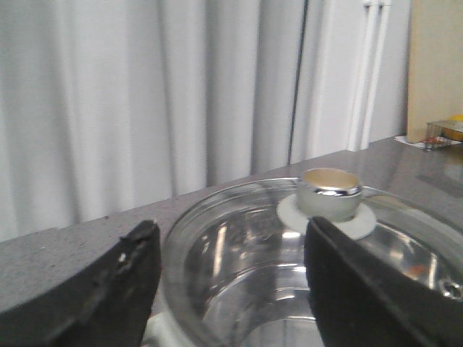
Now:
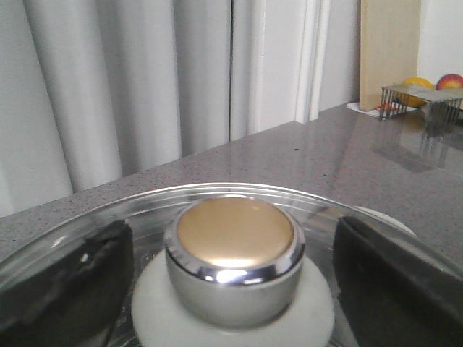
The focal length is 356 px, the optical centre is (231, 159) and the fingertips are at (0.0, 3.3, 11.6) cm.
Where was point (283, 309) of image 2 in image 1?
[351, 217]
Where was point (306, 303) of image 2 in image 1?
[362, 217]
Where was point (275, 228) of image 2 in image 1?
[348, 179]
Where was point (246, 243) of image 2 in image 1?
[335, 183]
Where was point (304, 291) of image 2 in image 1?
[361, 213]
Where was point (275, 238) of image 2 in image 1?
[348, 182]
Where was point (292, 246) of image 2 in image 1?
[356, 186]
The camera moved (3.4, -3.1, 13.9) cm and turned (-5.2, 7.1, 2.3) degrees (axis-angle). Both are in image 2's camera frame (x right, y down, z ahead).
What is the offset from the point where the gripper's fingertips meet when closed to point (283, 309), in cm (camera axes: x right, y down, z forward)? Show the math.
In image 1: (351, 217)
Lens distortion: small
Corrected for the turn = (351, 217) rotated by (5.2, -7.1, -2.3) degrees = (304, 179)
Parallax in y = 179 − 309 = -130 px
Pixels from centre = 179 − 159 = 20 px
Depth = (focal length × move down − pixels from centre × move ahead) / parallax = (356 × (-3.1) − 20 × 13.9) / (-130) = (-1103.6 − 278) / (-130) = -1381.6 / (-130) = 10.6 cm
Right of the camera = (x − centre x) × depth / focal length = (283 − 231) × 10.6 / 356 = 1.5 cm
Down from the camera = (y − centre y) × depth / focal length = (309 − 159) × 10.6 / 356 = 4.5 cm
From the fingertips = (right, down, depth) − fingertips = (1.5, 4.5, 10.6) − (0.0, 3.3, 11.6) = (1.5, 1.2, -1.0) cm
If I closed now, would that point be between the fingertips? yes
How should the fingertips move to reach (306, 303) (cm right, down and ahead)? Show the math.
In image 1: (362, 217)
Lens distortion: small
Corrected for the turn = (362, 217) rotated by (5.2, -7.1, -2.3) degrees = (314, 179)
Parallax in y = 179 − 303 = -124 px
Pixels from centre = 179 − 159 = 20 px
Depth = (focal length × move down − pixels from centre × move ahead) / parallax = (356 × (-3.1) − 20 × 13.9) / (-124) = (-1103.6 − 278) / (-124) = -1381.6 / (-124) = 11.1 cm
Right of the camera = (x − centre x) × depth / focal length = (306 − 231) × 11.1 / 356 = 2.3 cm
Down from the camera = (y − centre y) × depth / focal length = (303 − 159) × 11.1 / 356 = 4.5 cm
From the fingertips = (right, down, depth) − fingertips = (2.3, 4.5, 11.1) − (0.0, 3.3, 11.6) = (2.3, 1.2, -0.5) cm
If I closed now, would that point be between the fingertips? maybe
